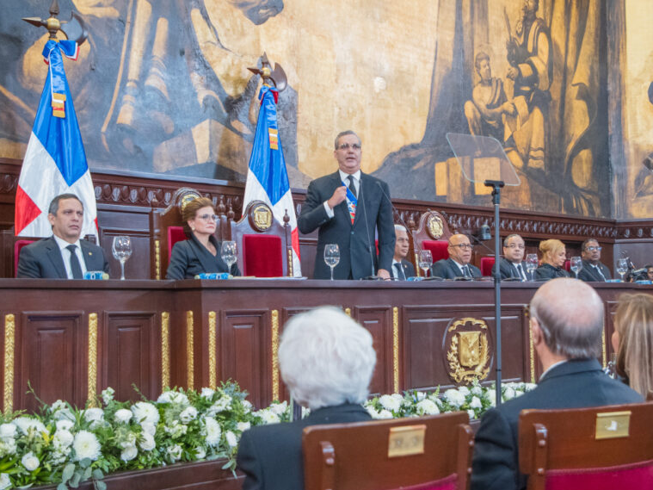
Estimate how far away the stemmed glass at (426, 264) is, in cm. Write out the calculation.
Opposite edges: (426, 249), (425, 276)
Real size ≈ 19.5 cm
Apparent size = √((426 - 425)² + (276 - 249)²) = 27 px
Focal length ≈ 800 px
Depth = focal length · real size / apparent size = 800 · 19.5 / 27 = 577.8 cm
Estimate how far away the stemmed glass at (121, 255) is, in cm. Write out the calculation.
Opposite edges: (121, 235), (121, 280)
Real size ≈ 25.4 cm
Apparent size = 280 - 235 = 45 px
Depth = focal length · real size / apparent size = 800 · 25.4 / 45 = 451.6 cm
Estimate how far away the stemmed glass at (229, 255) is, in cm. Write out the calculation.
Opposite edges: (230, 240), (230, 274)
Real size ≈ 20.6 cm
Apparent size = 274 - 240 = 34 px
Depth = focal length · real size / apparent size = 800 · 20.6 / 34 = 484.7 cm
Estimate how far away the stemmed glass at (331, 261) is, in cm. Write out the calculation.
Opposite edges: (332, 243), (332, 280)
Real size ≈ 22.9 cm
Apparent size = 280 - 243 = 37 px
Depth = focal length · real size / apparent size = 800 · 22.9 / 37 = 495.1 cm
